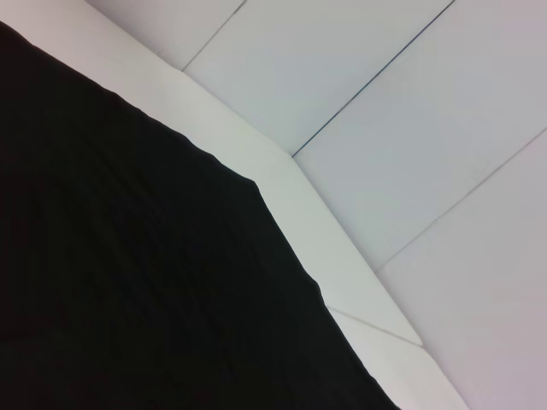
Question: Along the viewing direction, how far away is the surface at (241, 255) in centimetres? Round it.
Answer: That's 58 cm.

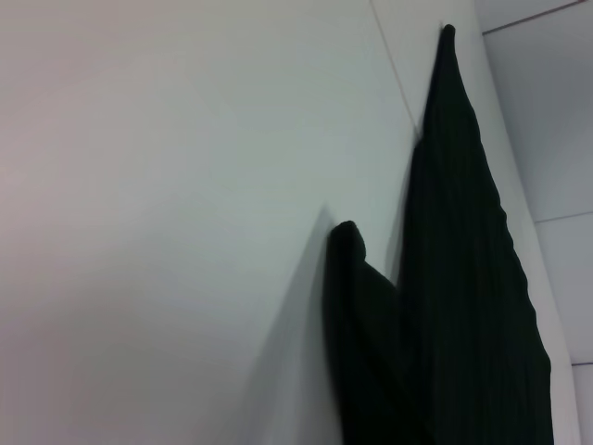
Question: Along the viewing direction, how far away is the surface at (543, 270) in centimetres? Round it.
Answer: That's 108 cm.

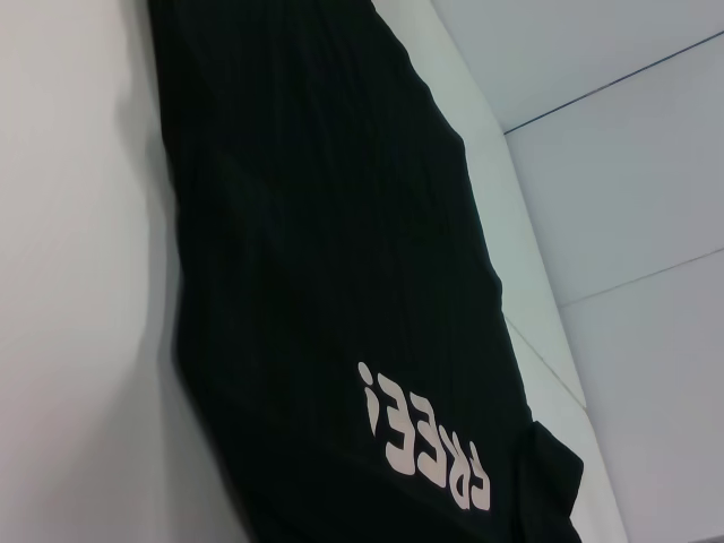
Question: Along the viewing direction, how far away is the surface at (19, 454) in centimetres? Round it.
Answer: That's 18 cm.

